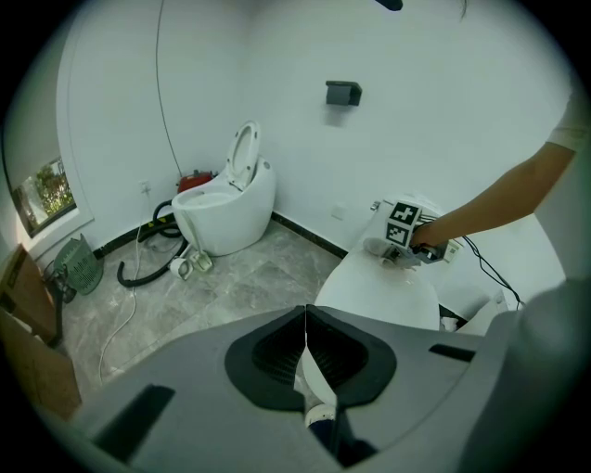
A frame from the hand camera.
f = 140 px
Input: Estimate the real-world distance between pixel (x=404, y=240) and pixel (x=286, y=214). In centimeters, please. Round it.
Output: Looks like 106 cm.
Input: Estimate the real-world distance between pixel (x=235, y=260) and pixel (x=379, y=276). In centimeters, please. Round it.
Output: Looks like 86 cm.
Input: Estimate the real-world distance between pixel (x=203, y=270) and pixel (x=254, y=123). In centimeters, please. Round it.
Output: Looks like 91 cm.
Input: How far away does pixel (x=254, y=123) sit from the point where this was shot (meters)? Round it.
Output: Somewhere near 0.66 m.
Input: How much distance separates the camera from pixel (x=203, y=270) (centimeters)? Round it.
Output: That's 76 cm.
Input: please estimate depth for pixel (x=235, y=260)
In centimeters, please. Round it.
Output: Pixel (x=235, y=260) sits about 91 cm away.
